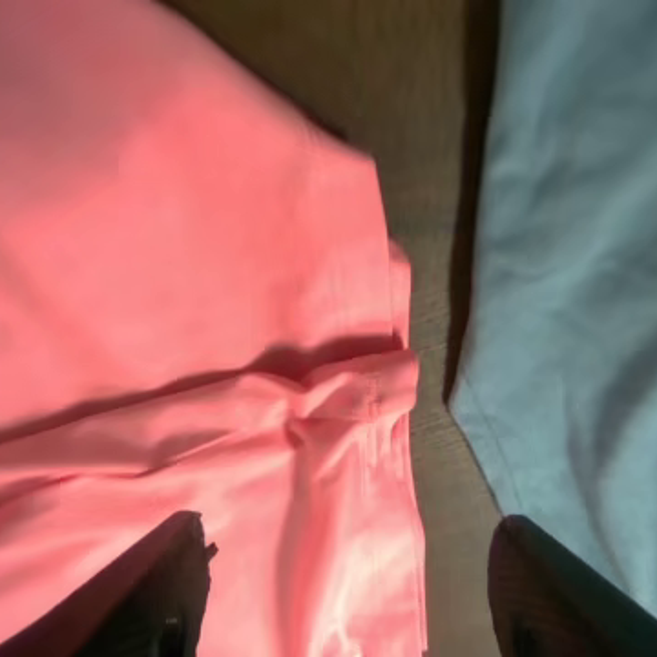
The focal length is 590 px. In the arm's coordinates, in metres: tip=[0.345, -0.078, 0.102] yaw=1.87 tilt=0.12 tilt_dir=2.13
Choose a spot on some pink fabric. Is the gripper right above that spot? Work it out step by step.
Pink fabric: pixel (73, 229)
Where the gripper would land: (308, 302)
Offset right in the picture ≈ -0.070 m
Offset up in the picture ≈ 0.027 m
Picture right, in the arm's axes = (cos(yaw), sin(yaw)) = (cos(1.87), sin(1.87)) = (-0.295, 0.956)
Picture up, in the arm's axes = (-sin(yaw), cos(yaw)) = (-0.956, -0.295)
Move = offset right × picture right + offset up × picture up = -0.070 × (-0.295, 0.956) + 0.027 × (-0.956, -0.295) = (-0.005, -0.075) m
Target = tip + move = (0.345, -0.078) + (-0.005, -0.075) = (0.340, -0.153) m
Distance to move = √((-0.005)² + (-0.075)²) = 0.075 m
Lined up (within 0.02 m)? 0.075 ≥ 0.02, so no
